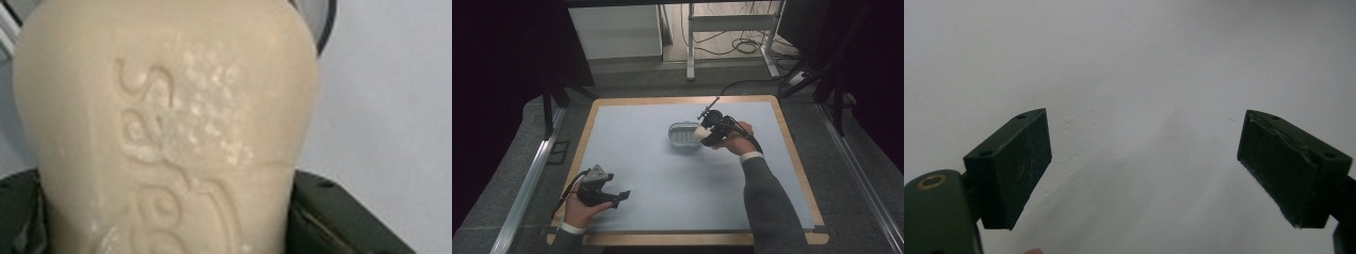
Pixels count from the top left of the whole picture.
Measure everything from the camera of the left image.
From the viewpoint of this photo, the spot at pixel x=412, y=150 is 23.2 cm away.
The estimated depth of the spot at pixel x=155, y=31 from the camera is 8.2 cm.
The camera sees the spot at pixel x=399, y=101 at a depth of 23.5 cm.
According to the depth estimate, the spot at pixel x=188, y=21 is 8.4 cm from the camera.
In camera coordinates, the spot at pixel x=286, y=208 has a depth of 9.1 cm.
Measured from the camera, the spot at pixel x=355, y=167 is 22.2 cm away.
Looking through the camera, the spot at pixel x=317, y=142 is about 22.0 cm away.
